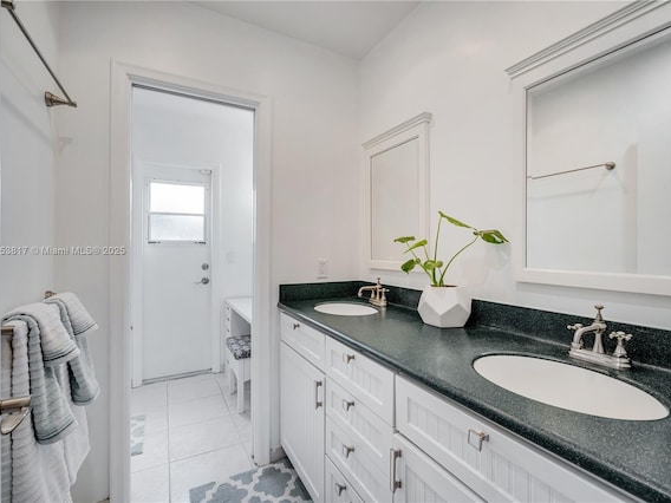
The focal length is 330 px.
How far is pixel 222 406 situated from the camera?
2.55m

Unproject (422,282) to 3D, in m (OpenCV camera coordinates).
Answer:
(0.46, 0.17, 1.73)

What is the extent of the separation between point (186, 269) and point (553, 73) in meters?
3.08

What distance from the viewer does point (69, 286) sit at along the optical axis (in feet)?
5.10

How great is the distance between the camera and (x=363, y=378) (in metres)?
1.14

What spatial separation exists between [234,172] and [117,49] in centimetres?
165

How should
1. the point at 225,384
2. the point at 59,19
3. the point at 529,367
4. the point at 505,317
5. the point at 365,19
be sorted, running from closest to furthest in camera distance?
the point at 529,367, the point at 505,317, the point at 59,19, the point at 365,19, the point at 225,384

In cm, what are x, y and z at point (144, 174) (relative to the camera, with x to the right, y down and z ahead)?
(-168, -68, 304)

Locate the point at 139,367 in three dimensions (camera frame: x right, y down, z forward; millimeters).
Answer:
(-1678, 1006, 2964)

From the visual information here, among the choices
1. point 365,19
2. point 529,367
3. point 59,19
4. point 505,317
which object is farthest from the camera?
point 365,19

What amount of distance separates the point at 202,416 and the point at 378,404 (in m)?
1.88

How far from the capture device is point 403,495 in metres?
0.93

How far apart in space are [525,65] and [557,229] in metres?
0.62

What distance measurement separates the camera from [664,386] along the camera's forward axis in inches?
29.6

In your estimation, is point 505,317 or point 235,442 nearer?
point 505,317

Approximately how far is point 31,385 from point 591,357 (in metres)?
1.54

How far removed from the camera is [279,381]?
76.8 inches

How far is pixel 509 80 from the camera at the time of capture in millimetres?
1265

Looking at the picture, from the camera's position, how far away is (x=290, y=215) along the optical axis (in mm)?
1994

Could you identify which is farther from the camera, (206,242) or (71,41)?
(206,242)

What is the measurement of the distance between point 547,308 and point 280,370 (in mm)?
1417

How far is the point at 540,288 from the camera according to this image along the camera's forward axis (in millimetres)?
1169

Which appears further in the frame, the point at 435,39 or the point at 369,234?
the point at 369,234
